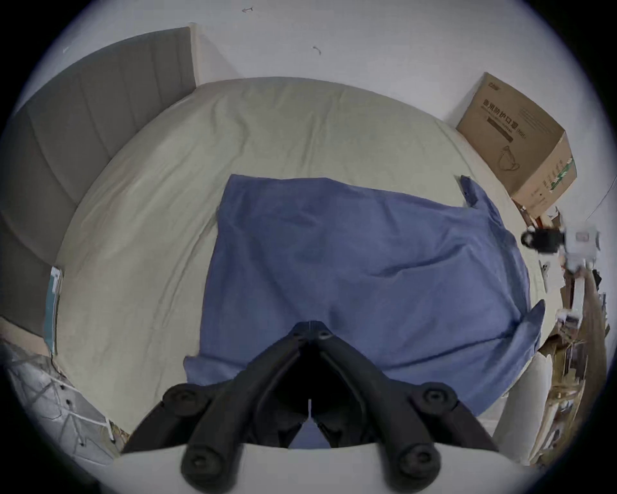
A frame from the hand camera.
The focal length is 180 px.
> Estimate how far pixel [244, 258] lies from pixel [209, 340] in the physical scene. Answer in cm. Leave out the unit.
9.1
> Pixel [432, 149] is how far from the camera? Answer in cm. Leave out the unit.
40.2
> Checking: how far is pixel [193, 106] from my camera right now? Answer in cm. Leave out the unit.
38.3
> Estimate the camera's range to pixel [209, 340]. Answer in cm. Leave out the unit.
14.2
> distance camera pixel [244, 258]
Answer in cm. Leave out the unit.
18.5
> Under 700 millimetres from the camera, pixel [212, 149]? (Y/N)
Y.
